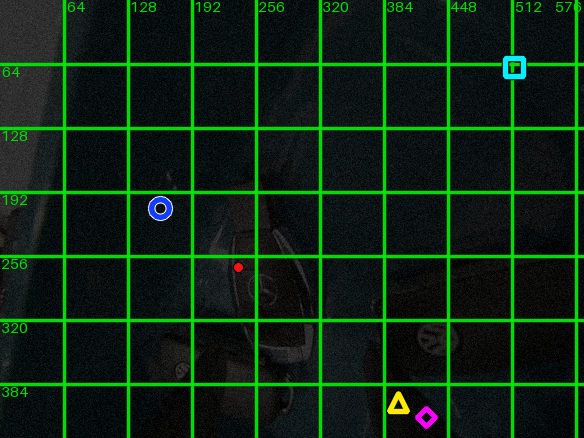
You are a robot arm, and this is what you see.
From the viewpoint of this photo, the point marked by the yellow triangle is 3 inches away.
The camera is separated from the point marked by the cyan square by 3 inches.
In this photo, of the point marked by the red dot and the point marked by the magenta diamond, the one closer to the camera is the point marked by the magenta diamond.
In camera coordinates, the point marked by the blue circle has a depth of 3 inches.
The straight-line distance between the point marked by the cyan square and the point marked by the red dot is 4 inches.
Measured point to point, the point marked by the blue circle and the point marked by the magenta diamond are 4 inches apart.
